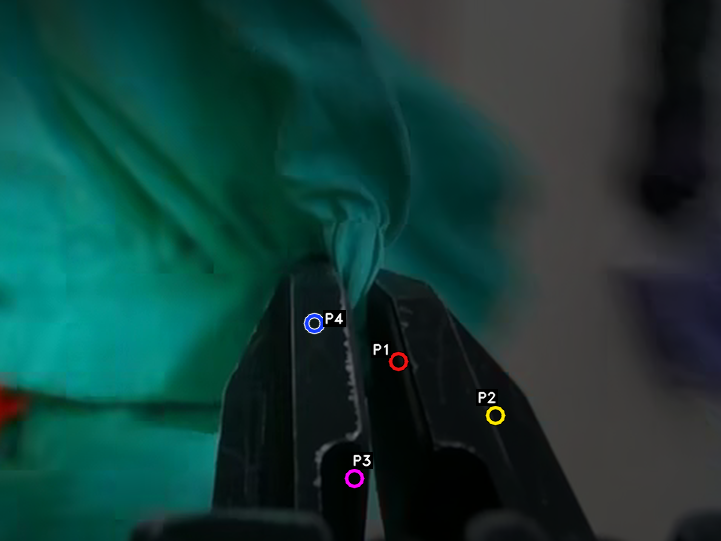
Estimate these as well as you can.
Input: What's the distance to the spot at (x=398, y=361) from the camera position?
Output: 7.1cm or so.
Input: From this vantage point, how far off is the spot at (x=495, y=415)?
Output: Roughly 6.5cm.
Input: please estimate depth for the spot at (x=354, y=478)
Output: 6.1cm, roughly.
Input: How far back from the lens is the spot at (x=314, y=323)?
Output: About 7.2cm.
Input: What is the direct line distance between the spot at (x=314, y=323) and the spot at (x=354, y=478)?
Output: roughly 1.9cm
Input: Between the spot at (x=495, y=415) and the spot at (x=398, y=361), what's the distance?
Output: Straight line: 1.2cm.
